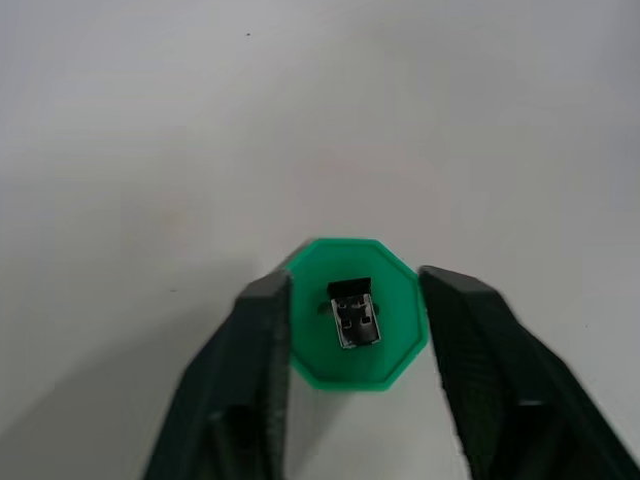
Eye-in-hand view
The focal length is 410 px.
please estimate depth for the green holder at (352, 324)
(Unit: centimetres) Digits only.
11.6
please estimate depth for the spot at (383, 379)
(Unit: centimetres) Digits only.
11.2
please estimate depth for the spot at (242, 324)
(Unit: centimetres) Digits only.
7.0
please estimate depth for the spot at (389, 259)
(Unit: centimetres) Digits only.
12.7
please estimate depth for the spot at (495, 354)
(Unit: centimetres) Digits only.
6.4
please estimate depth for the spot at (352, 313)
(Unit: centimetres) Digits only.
11.7
